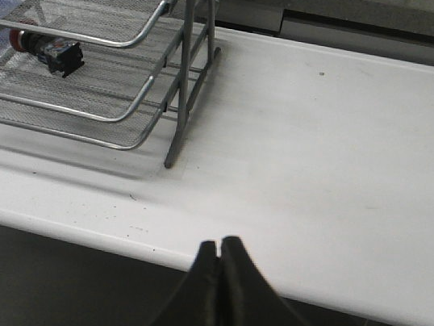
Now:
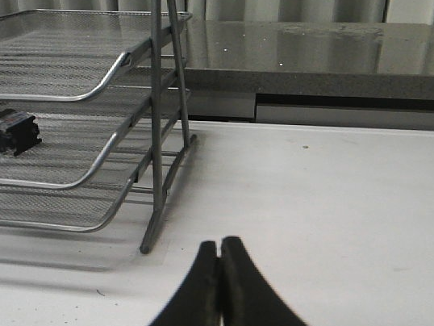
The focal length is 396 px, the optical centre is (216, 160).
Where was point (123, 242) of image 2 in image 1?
[150, 154]
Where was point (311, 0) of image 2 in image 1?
out of view
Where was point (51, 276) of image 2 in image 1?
[93, 178]
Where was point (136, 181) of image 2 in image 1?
[165, 110]
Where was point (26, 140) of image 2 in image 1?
[72, 64]
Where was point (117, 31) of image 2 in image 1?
out of view
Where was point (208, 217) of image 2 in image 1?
[222, 139]
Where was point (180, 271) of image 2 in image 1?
[195, 187]
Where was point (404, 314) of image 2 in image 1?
[362, 244]
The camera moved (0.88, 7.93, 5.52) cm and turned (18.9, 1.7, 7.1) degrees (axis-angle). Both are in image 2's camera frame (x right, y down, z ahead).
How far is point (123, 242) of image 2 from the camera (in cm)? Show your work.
Same point in image 1: (150, 154)
Lens distortion: small
Corrected for the turn = (150, 154) rotated by (-18.9, -1.7, -7.1) degrees = (142, 299)
Disparity in y = 299 - 242 = 57 px
Pixels from centre = 299 - 160 = 139 px
Depth = (focal length · move down - pixels from centre · move ahead) / disparity = (396 · 7.93 - 139 · 5.52) / 57 = (3140.28 - 767.28) / 57 = 2373 / 57 = 41.6 cm
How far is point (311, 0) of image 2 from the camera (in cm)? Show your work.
Same point in image 1: out of view, so can't triangulate
Depth by eye ≈ 123.0 cm
